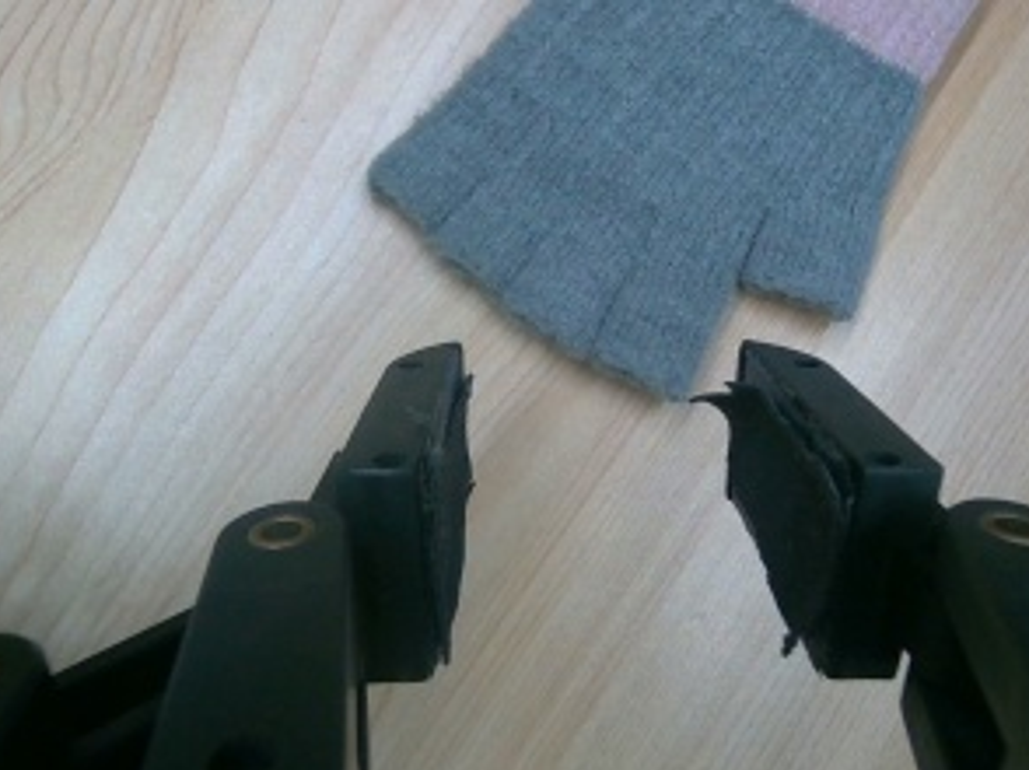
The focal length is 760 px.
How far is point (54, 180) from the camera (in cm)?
18.0
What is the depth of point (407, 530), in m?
0.08
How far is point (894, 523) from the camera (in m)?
0.08
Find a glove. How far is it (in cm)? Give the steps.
Position in the image: (649, 162)
Edges: (383, 197), (883, 197)
Span in the image = 883 - 383 = 500 px
Physical span ≈ 12.2 cm
Distance from the camera = focal length × physical span / span in the image = 760 × 12.2 / 500 = 18.5 cm
